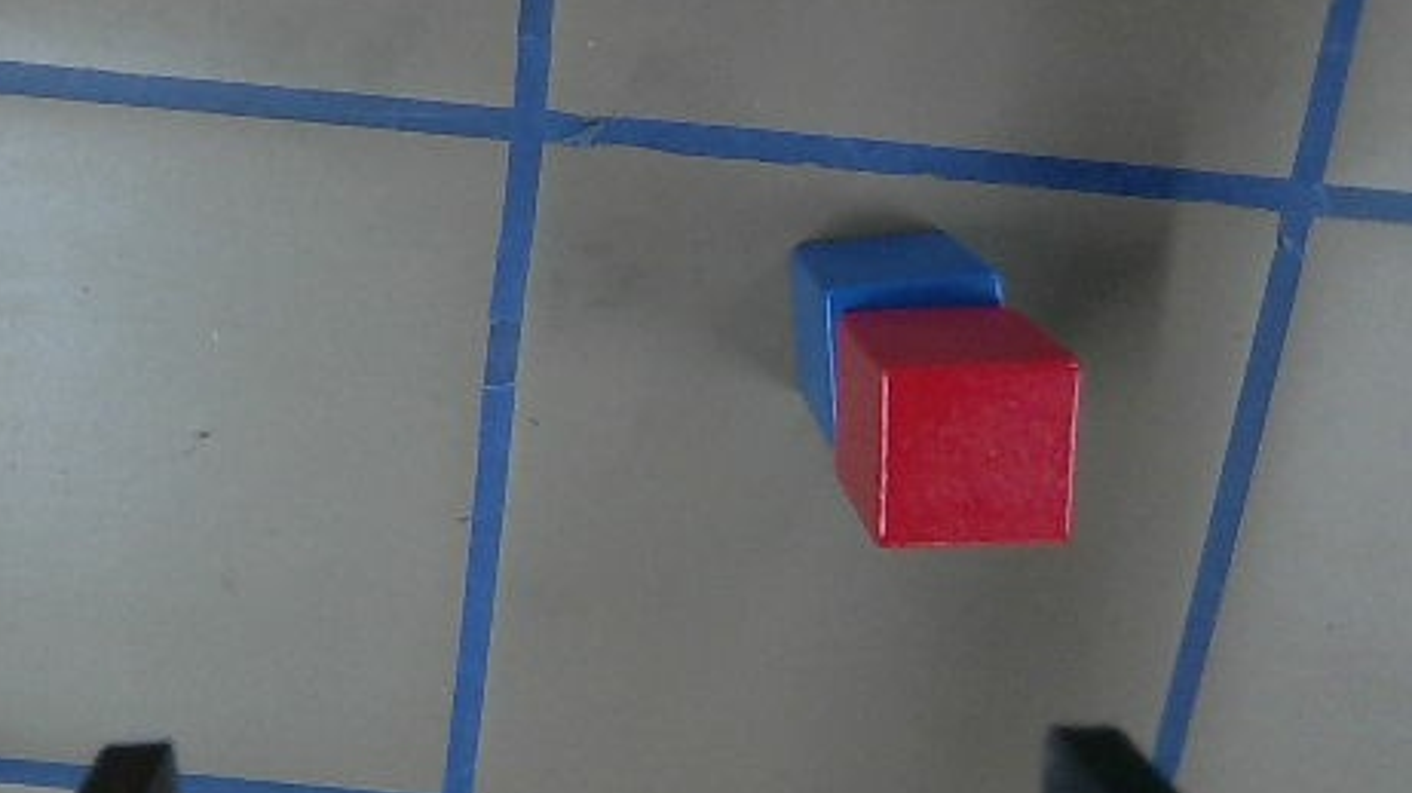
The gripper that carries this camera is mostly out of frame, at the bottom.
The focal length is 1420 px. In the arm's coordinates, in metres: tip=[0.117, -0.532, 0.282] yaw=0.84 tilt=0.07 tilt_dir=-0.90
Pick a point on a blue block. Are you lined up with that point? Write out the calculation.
Blue block: at (895, 270)
Going straight down, the gripper lands at: (547, 276)
Gap right in the picture ≈ 0.097 m
Gap up in the picture ≈ 0.007 m
Picture right, in the arm's axes = (cos(yaw), sin(yaw)) = (cos(0.84), sin(0.84)) = (0.667, 0.745)
Picture up, in the arm's axes = (-sin(yaw), cos(yaw)) = (-0.745, 0.667)
Move = gap right × picture right + gap up × picture up = 0.097 × (0.667, 0.745) + 0.007 × (-0.745, 0.667) = (0.059, 0.077) m
New position = tip + move = (0.117, -0.532) + (0.059, 0.077) = (0.176, -0.455) m
Distance to move = √(0.059² + 0.077²) = 0.097 m
Lined up (within 0.02 m)? 0.097 ≥ 0.02, so no
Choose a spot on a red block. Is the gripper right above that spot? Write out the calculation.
Red block: at (957, 399)
Going straight down, the gripper lands at: (547, 276)
Gap right in the picture ≈ 0.097 m
Gap up in the picture ≈ -0.014 m
Picture right, in the arm's axes = (cos(yaw), sin(yaw)) = (cos(0.84), sin(0.84)) = (0.667, 0.745)
Picture up, in the arm's axes = (-sin(yaw), cos(yaw)) = (-0.745, 0.667)
Move = gap right × picture right + gap up × picture up = 0.097 × (0.667, 0.745) + (-0.014) × (-0.745, 0.667) = (0.075, 0.063) m
New position = tip + move = (0.117, -0.532) + (0.075, 0.063) = (0.192, -0.469) m
Distance to move = √(0.075² + 0.063²) = 0.098 m
Lined up (within 0.02 m)? 0.098 ≥ 0.02, so no
